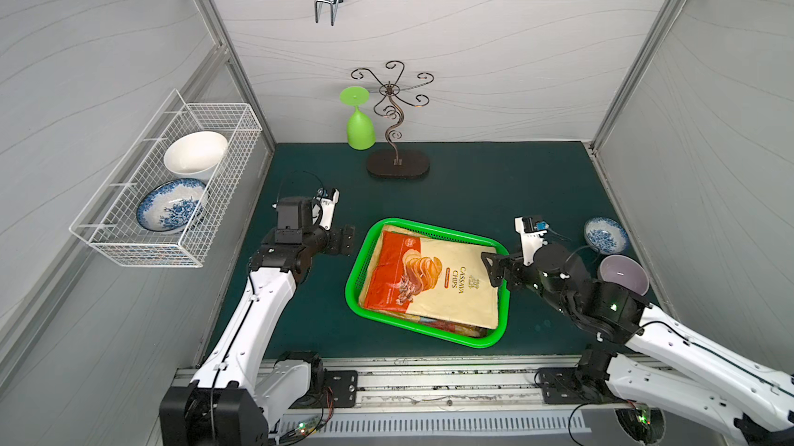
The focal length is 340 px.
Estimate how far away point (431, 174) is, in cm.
118.6
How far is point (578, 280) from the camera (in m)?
0.531
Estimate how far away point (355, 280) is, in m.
0.827
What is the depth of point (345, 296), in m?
0.792
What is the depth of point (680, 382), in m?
0.564
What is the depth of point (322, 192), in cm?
70.7
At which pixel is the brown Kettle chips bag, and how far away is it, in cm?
(459, 329), 78.8 cm
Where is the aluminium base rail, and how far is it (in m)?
(451, 395), 0.742 m
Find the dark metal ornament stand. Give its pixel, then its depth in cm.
(383, 164), 117.1 cm
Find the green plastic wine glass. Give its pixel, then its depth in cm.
(361, 139), 98.8 cm
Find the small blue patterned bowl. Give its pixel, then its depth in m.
(607, 236), 0.993 m
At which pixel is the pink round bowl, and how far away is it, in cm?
(624, 271), 90.6 cm
